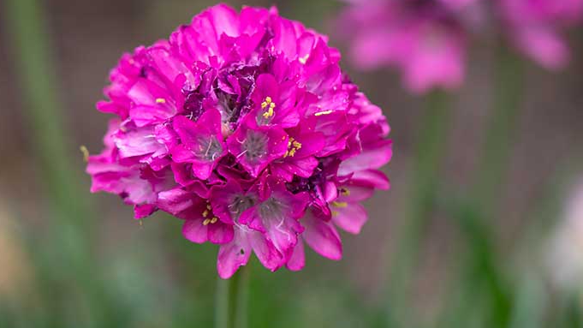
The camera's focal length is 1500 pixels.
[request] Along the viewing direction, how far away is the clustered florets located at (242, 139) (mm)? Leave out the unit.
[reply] 120
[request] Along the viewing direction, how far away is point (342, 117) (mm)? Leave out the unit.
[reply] 121
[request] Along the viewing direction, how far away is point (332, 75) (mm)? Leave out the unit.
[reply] 123
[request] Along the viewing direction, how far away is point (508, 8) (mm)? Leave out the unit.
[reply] 181
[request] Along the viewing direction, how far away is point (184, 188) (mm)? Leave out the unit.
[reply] 121
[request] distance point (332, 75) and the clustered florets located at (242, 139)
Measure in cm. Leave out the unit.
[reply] 0.9
